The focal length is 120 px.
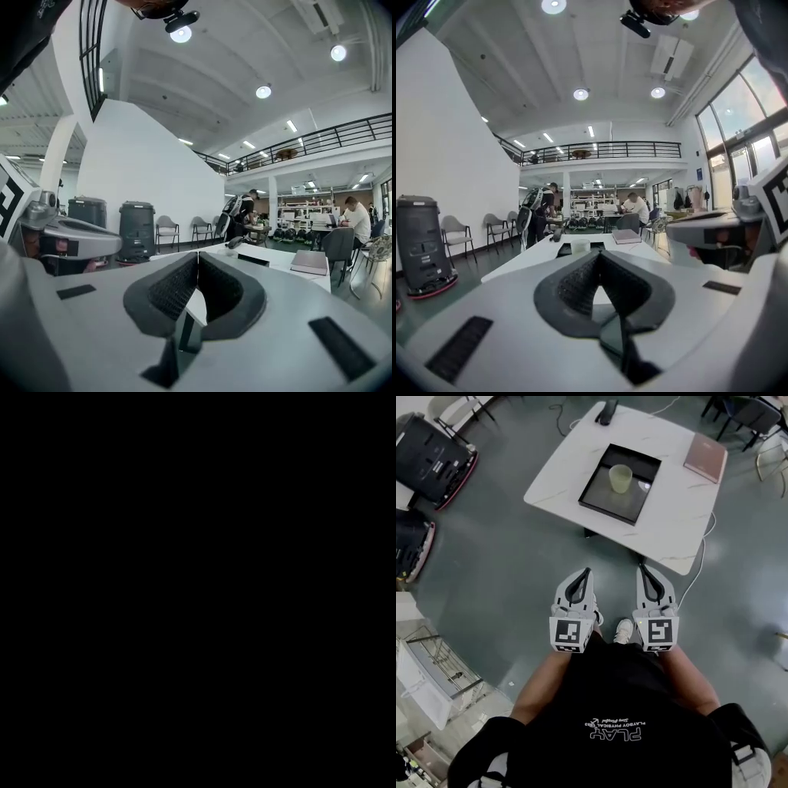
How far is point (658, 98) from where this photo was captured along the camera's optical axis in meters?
3.79

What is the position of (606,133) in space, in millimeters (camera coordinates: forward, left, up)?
(6755, -880, 3960)

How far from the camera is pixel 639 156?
15.186 feet

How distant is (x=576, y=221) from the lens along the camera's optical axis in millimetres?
4034

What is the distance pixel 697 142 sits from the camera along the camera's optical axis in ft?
10.51

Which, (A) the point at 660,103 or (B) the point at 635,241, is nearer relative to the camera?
(B) the point at 635,241

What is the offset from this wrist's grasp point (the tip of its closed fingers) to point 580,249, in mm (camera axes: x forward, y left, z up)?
(311, 55, -152)

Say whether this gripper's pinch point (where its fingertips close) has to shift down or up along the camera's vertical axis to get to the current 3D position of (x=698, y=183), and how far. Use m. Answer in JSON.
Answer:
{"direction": "up", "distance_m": 0.532}

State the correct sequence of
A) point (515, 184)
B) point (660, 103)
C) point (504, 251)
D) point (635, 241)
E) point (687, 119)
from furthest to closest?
point (660, 103) > point (687, 119) > point (515, 184) > point (504, 251) > point (635, 241)

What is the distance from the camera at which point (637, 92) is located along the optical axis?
3723 mm

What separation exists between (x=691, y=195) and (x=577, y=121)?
591.3 cm

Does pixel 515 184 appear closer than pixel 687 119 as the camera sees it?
Yes

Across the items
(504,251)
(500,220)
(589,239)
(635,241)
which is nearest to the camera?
(635,241)

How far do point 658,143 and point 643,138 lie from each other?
2.471 feet

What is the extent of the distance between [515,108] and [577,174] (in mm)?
4754

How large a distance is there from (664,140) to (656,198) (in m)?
3.51

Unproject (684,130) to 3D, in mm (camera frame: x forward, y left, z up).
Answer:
(3861, -4064, 2913)

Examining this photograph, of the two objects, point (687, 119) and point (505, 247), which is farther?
point (687, 119)

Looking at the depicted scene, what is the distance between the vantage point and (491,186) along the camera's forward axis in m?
2.16

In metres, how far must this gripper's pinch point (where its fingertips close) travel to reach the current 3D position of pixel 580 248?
0.35

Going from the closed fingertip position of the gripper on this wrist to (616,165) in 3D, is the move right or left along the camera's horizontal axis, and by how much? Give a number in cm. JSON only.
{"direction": "right", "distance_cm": 94.4}

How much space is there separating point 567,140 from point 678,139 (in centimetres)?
659.4

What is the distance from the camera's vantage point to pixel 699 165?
3312 mm

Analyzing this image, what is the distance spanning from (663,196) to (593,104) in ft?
19.85

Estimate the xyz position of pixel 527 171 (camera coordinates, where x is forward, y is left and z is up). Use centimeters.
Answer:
(490.0, 298.5, 110.9)

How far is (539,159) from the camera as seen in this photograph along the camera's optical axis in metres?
5.39

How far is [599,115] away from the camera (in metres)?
4.81
